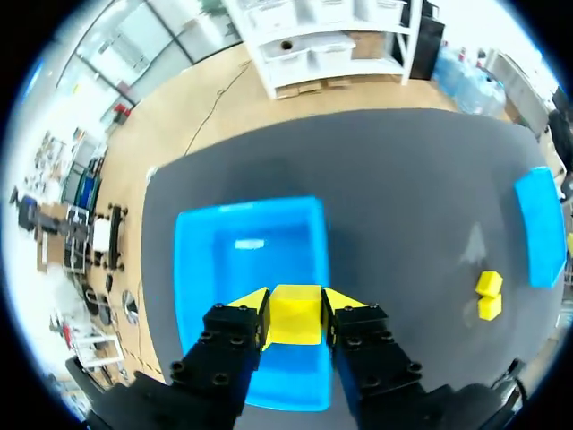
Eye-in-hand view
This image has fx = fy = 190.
Estimate the distance from the camera to the spot at pixel (205, 91). In cm, please.
Answer: Close to 144.3 centimeters.
Of the spot at pixel (238, 312) and the spot at pixel (380, 200), which sits deeper in the scene?
Answer: That would be the spot at pixel (380, 200).
Nearer to camera: the spot at pixel (215, 288), or the spot at pixel (206, 321)?
Answer: Should be the spot at pixel (206, 321).
What is the depth value of the spot at pixel (310, 237)? In cm, please.
Answer: Estimated at 22.9 centimeters.
How far away does the spot at pixel (170, 140) sit from the point where this was shot? In cm, please.
Answer: 136.8 centimeters.
